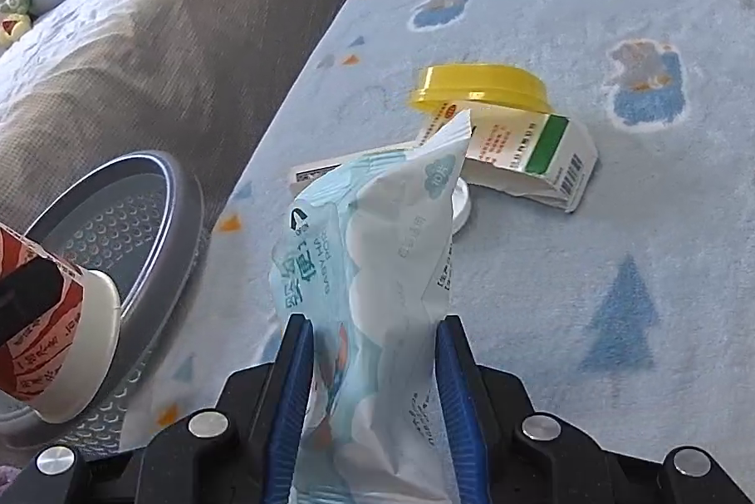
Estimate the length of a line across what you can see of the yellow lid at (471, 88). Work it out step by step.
True size ≈ 6.6 cm
Opposite edges: (415, 88), (546, 89)
Size in the image = sqrt((546 - 415)^2 + (89 - 88)^2) = 131 px
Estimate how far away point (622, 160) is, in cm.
24.0
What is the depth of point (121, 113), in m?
0.689
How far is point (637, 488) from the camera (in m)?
0.066
